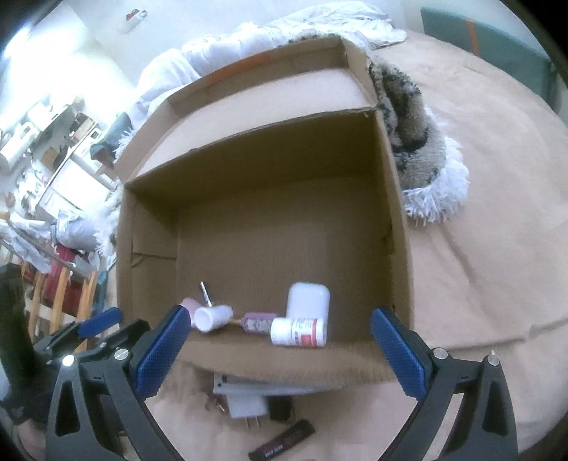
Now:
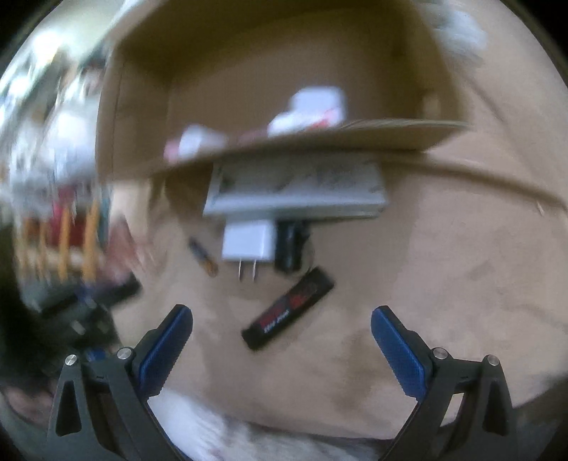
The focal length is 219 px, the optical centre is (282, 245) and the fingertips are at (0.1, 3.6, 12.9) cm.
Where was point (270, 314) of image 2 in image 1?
[269, 446]
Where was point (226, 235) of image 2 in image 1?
[232, 405]
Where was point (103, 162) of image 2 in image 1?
[124, 310]
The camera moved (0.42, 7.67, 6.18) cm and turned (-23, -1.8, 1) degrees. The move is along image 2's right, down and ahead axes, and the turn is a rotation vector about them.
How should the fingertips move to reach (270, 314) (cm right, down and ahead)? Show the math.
In image 1: (269, 446)
Lens distortion: too large to triangulate
Estimated depth ≈ 15.2 cm
Right of the camera = (x - centre x) × depth / focal length = (270 - 282) × 15.2 / 219 = -0.8 cm
Down from the camera = (y - centre y) × depth / focal length = (314 - 245) × 15.2 / 219 = 4.8 cm
From the fingertips = (right, down, depth) - fingertips = (-0.8, 4.8, 15.2) - (0.1, 3.6, 12.9) = (-0.9, 1.2, 2.3) cm
Would closing now pinch that exact spot? no
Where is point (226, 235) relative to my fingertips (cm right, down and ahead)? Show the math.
In image 1: (232, 405)
Lens distortion: too large to triangulate
Estimated depth ≈ 15.8 cm
Right of the camera = (x - centre x) × depth / focal length = (226 - 282) × 15.8 / 219 = -4.0 cm
Down from the camera = (y - centre y) × depth / focal length = (235 - 245) × 15.8 / 219 = -0.7 cm
From the fingertips = (right, down, depth) - fingertips = (-4.0, -0.7, 15.8) - (0.1, 3.6, 12.9) = (-4.1, -4.3, 2.9) cm
Would closing now pinch that exact spot? no
